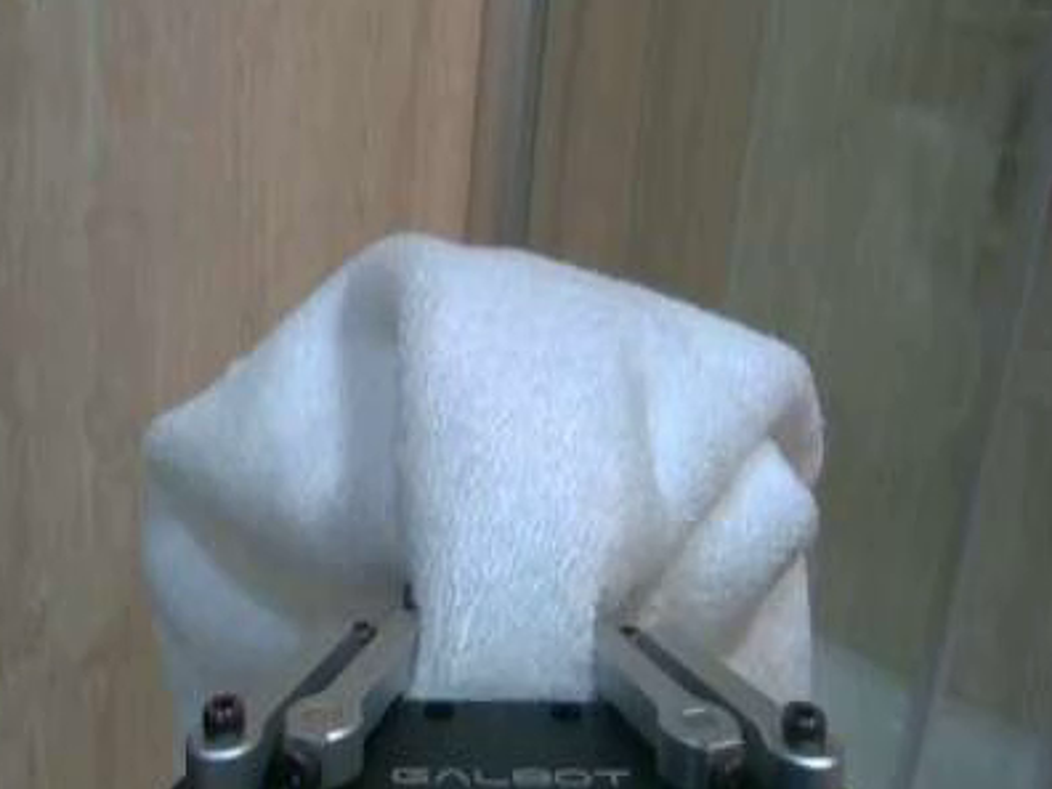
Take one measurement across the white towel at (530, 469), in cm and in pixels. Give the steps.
Physical size: about 18.7 cm
Endpoints: (146, 485), (818, 458)
Apparent size = sqrt((818 - 146)^2 + (485 - 458)^2) = 673 px
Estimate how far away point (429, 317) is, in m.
0.19
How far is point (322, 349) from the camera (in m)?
0.22
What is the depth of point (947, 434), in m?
0.56
